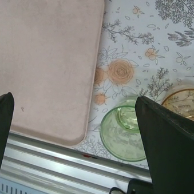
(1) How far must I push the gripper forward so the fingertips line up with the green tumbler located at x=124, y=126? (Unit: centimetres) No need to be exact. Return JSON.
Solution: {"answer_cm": 8}
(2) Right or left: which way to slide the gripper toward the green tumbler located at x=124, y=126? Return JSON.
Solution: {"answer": "right"}
